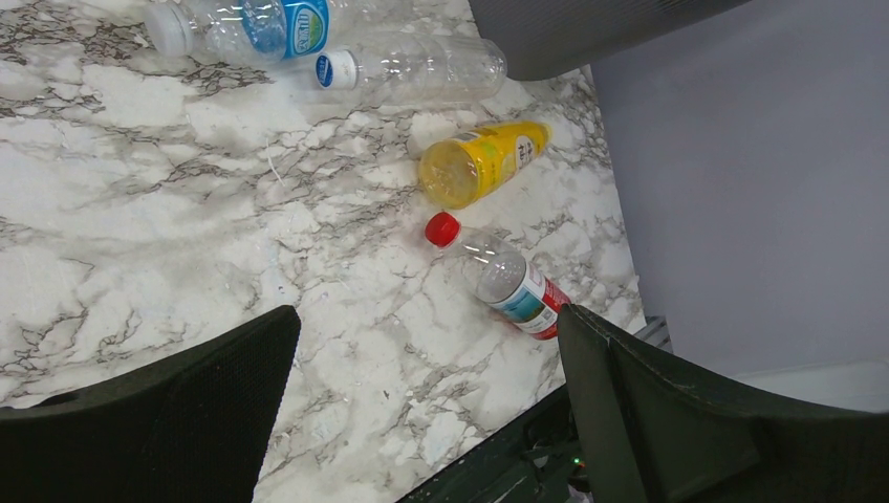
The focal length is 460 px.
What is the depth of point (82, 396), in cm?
7.7
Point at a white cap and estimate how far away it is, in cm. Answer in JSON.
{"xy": [168, 25], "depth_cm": 28.3}
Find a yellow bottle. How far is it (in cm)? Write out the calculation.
Pixel: (471, 162)
Endpoints: (471, 131), (500, 183)
Apparent span = √((500 − 471)² + (183 − 131)²) = 60 px
Real span ≈ 5.8 cm
Depth = focal length × real span / apparent span = 460 × 5.8 / 60 = 44.5 cm
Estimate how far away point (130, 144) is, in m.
0.301
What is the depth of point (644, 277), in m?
0.799
